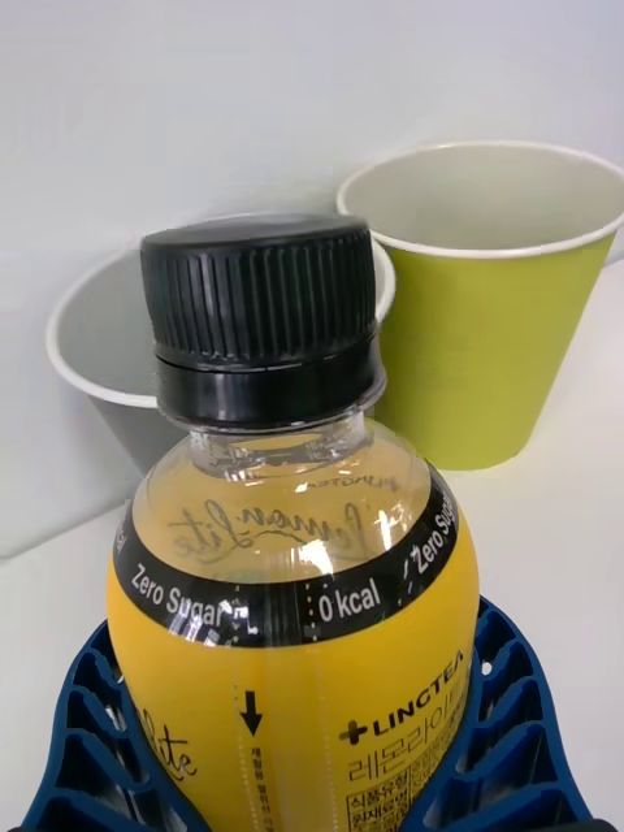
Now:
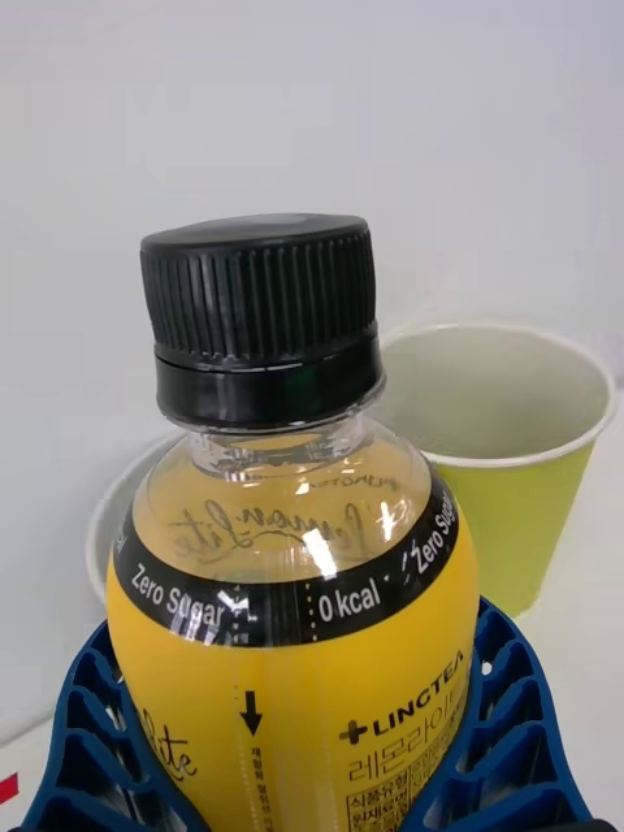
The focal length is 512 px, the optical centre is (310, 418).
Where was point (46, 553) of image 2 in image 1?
[16, 364]
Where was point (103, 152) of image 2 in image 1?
out of view
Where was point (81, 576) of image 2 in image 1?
[57, 396]
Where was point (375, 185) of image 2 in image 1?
out of view
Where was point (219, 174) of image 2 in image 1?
out of view
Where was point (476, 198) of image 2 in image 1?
out of view
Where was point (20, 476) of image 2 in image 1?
out of view
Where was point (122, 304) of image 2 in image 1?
[87, 55]
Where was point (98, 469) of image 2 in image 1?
[69, 271]
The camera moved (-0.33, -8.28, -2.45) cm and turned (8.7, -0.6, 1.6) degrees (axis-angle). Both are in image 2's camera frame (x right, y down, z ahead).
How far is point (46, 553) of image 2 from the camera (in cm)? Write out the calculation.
Same point in image 1: (16, 364)
Lens distortion: small
Corrected for the turn = (16, 364) rotated by (-8.7, 0.6, -1.6) degrees = (24, 450)
Shift in y = 450 - 553 = -103 px
Pixels from centre = 450 - 418 = 32 px
Depth = (focal length * move down - pixels from centre * move ahead) / shift = (512 * (-8.28) - 32 * (-2.45)) / (-103) = (-4239.36 - (-78.4)) / (-103) = -4160.96 / (-103) = 40.4 cm
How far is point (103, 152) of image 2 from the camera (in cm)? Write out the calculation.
Same point in image 1: out of view, so can't triangulate
Depth: about 30.5 cm
